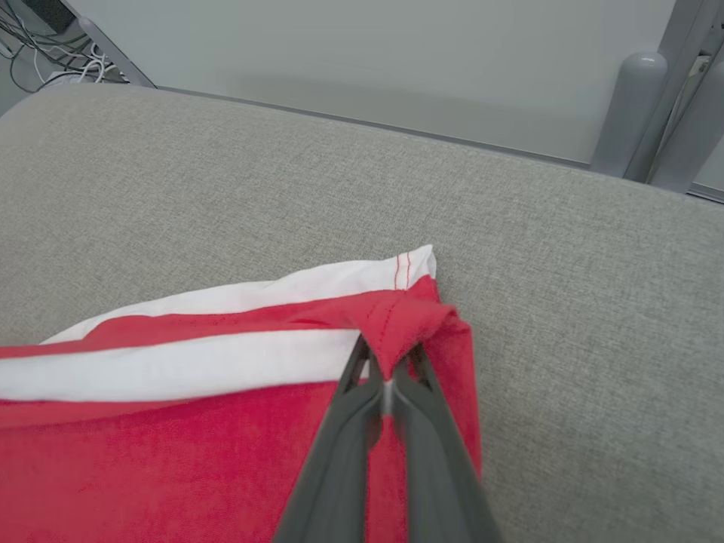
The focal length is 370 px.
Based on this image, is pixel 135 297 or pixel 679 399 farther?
pixel 135 297

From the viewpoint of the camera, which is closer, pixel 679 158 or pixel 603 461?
pixel 603 461

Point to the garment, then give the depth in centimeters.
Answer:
[127,452], 16.3 centimeters

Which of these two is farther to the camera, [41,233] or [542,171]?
[41,233]

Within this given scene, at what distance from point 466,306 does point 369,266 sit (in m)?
0.050

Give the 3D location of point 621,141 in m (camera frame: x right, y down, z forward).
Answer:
(0.290, -0.146, 0.396)

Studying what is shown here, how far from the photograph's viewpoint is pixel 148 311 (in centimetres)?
20.3

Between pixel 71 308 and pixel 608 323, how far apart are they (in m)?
0.297

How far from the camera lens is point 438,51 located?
41.1 centimetres

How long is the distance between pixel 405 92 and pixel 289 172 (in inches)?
12.70

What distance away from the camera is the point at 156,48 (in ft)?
2.297

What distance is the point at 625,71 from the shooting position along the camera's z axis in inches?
12.98

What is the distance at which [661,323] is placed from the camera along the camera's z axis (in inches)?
6.03

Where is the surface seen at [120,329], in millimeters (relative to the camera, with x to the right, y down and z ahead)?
(-117, 28, 185)

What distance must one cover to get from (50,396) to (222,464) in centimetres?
9.1

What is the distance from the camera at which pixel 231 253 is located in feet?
0.729

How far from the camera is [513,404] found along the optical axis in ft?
0.498

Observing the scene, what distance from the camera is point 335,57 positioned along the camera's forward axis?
0.497 metres
